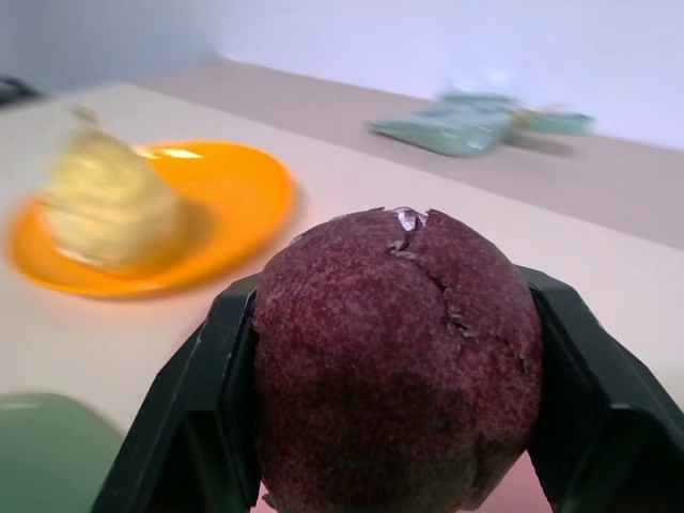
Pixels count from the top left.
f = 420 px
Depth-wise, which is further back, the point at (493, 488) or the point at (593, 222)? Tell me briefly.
Farther: the point at (593, 222)
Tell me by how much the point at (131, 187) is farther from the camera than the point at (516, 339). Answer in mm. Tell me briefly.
About 175mm further away.
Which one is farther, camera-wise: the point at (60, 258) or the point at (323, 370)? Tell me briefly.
Farther: the point at (60, 258)
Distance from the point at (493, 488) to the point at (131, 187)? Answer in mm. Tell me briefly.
My estimate is 234mm.
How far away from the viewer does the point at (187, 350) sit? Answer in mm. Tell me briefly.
Looks like 66mm.
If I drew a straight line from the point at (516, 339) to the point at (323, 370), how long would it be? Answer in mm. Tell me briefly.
29mm
